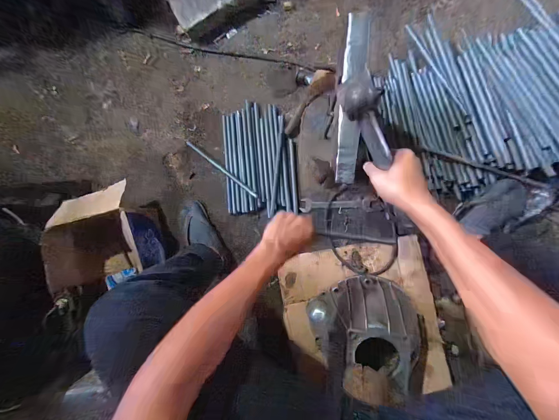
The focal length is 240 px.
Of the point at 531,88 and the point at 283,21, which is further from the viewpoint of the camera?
the point at 283,21

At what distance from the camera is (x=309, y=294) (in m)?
0.77

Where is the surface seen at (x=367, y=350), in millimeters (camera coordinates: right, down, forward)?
(217, 346, 604)

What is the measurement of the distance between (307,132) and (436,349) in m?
0.71

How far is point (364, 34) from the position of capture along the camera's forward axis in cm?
44.2

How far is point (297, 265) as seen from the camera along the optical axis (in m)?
0.79

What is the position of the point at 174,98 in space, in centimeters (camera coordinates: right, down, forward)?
(-36.9, -39.1, 86.2)

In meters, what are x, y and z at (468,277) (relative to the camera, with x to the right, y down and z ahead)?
(0.226, 0.081, 0.293)

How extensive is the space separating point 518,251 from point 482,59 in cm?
54.0

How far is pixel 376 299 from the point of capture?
64.0 cm

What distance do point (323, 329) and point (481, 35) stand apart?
95.0 cm

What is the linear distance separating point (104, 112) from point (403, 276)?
119.0 cm

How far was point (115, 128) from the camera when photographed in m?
0.94

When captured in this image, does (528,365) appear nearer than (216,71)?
Yes

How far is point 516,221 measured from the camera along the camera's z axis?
0.68 m

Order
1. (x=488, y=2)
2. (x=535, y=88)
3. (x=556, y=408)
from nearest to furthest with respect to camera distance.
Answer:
(x=556, y=408), (x=535, y=88), (x=488, y=2)

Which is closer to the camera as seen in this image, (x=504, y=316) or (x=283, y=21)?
(x=504, y=316)

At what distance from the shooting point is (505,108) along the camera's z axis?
2.137ft

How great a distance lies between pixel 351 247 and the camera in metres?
0.77

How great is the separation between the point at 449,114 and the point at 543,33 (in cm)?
28.2

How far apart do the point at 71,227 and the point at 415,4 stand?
4.100 feet

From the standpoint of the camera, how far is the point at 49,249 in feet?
2.09

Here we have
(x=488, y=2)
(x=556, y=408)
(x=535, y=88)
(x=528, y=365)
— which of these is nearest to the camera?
(x=556, y=408)
